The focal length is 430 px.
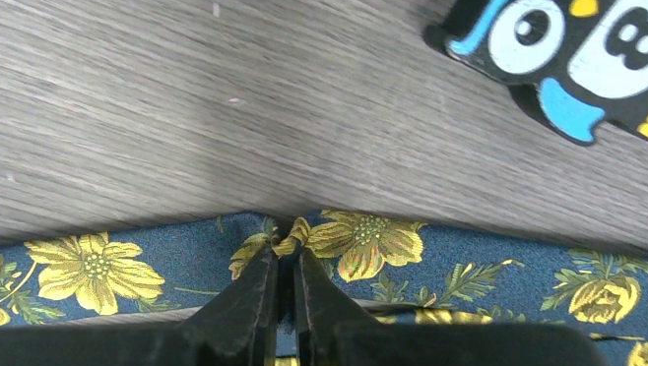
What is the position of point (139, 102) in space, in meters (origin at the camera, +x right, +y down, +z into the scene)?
(-0.054, -0.023, 0.122)

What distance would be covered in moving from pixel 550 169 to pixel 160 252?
0.13m

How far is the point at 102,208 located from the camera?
136 mm

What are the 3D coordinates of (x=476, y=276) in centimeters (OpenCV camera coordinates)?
(5.4, 3.4, 15.5)

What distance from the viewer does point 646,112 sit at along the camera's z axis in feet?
0.39

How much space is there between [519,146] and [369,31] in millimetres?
61

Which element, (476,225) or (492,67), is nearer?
(492,67)

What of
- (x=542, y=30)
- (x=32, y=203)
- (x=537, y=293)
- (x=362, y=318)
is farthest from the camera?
(x=537, y=293)

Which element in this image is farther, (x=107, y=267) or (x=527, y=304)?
(x=527, y=304)

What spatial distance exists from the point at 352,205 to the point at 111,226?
82mm

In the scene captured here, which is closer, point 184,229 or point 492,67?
point 492,67

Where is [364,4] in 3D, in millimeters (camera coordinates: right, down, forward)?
(11, -47, 116)

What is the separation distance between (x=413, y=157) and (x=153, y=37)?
8.4 cm

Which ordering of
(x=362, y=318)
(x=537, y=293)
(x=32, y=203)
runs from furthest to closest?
(x=537, y=293)
(x=32, y=203)
(x=362, y=318)

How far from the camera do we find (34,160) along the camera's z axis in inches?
5.00

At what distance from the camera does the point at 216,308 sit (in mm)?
86

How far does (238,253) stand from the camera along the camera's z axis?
0.14 meters

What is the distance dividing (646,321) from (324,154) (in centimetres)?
14.4

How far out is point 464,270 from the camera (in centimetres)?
15.3

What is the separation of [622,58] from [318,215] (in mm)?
92

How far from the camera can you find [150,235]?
0.453ft

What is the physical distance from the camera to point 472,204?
14.7 centimetres

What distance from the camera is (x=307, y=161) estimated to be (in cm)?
13.5
